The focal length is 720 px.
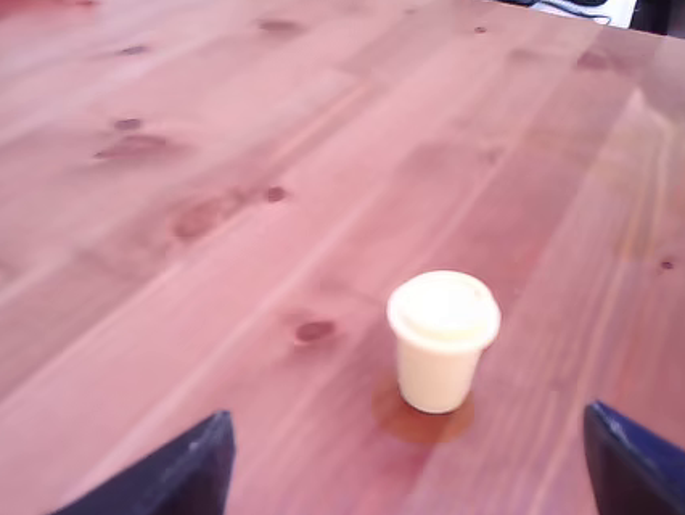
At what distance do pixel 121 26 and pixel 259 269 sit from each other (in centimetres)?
29.8

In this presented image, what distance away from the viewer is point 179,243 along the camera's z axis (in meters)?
0.33

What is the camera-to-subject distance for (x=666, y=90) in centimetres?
48.2

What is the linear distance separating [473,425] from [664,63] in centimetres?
38.4

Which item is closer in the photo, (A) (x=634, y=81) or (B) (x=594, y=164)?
(B) (x=594, y=164)

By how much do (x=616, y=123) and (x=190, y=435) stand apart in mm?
394

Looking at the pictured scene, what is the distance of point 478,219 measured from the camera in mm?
353

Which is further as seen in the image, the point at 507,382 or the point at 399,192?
the point at 399,192

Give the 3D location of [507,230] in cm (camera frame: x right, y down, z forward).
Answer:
(8.0, -1.3, 34.7)

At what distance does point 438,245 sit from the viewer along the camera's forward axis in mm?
335

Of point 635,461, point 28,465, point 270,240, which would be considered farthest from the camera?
point 270,240

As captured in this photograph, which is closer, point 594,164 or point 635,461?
point 635,461

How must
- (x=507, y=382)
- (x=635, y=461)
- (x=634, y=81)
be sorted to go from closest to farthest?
(x=635, y=461) < (x=507, y=382) < (x=634, y=81)

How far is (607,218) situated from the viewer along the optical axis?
0.36 meters

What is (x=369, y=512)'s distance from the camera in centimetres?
22.3

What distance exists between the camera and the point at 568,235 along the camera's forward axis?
0.34 metres

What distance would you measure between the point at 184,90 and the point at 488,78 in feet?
0.66

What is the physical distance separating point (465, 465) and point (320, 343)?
0.246ft

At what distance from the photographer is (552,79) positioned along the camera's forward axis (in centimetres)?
49.1

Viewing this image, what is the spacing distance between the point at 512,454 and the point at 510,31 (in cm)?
40.6

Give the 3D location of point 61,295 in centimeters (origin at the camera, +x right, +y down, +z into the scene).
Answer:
(-11.3, 1.5, 29.9)

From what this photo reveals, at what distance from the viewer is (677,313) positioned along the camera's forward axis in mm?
302

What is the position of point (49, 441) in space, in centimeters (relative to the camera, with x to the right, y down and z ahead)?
(-9.5, 6.0, 24.2)
